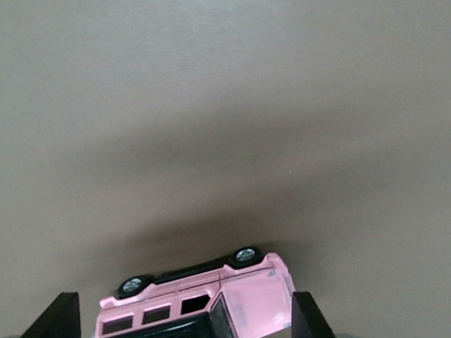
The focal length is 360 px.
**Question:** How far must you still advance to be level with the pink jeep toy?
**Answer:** 0.035 metres in the pointing direction.

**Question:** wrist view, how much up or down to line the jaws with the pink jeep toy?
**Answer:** Roughly 0.033 metres down.

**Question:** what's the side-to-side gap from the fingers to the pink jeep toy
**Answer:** Just about 0.008 metres to the left.

